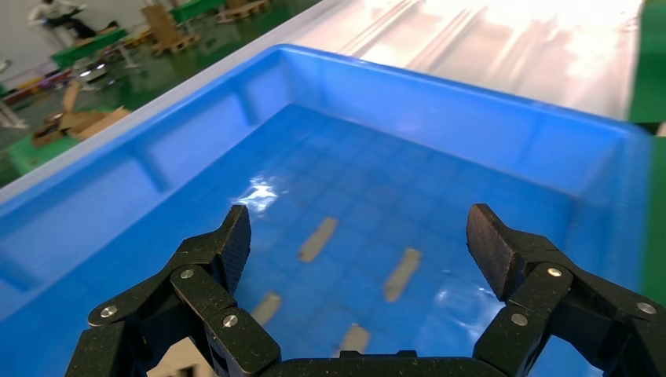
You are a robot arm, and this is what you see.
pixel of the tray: x=471, y=117
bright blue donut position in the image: bright blue donut not found
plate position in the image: not in view
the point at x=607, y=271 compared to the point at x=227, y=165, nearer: the point at x=607, y=271
